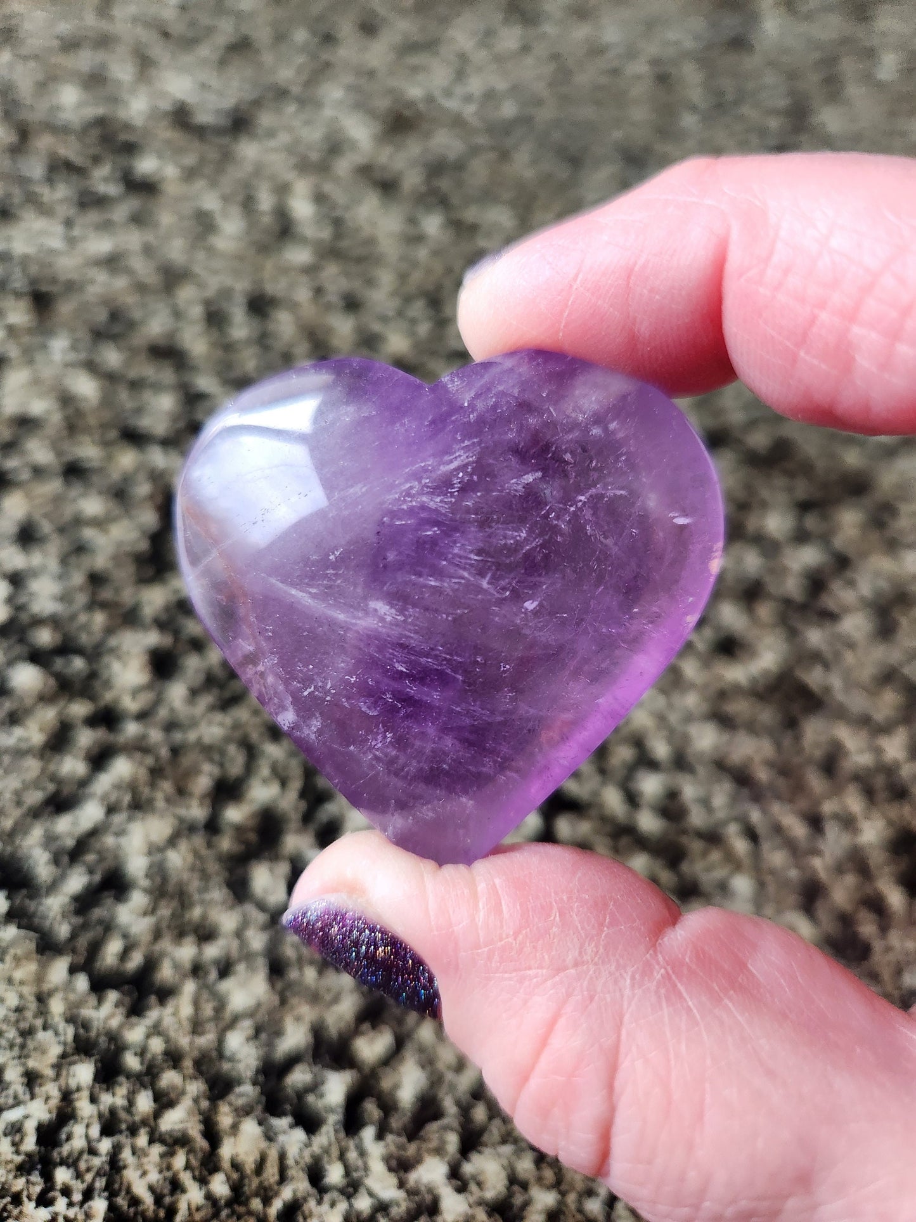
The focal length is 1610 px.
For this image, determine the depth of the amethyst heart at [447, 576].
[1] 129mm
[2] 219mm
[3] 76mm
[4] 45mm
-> 1
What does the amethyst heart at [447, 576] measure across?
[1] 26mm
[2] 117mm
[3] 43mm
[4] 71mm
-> 3
